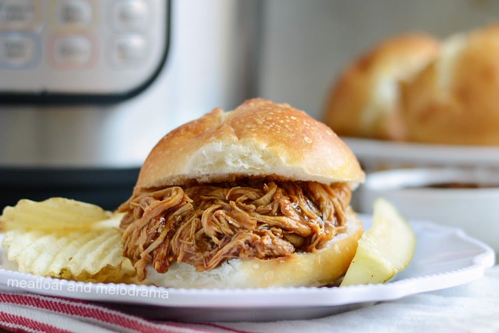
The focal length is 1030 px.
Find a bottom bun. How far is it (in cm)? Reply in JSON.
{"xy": [272, 270], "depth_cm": 44.7}
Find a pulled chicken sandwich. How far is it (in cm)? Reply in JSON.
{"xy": [244, 202], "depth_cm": 45.8}
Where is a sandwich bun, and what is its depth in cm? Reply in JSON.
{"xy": [255, 158], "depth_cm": 45.2}
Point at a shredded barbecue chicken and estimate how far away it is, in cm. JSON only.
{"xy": [230, 222], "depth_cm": 45.1}
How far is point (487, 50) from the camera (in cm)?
77.4
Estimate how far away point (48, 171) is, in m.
0.611
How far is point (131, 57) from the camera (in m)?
0.617
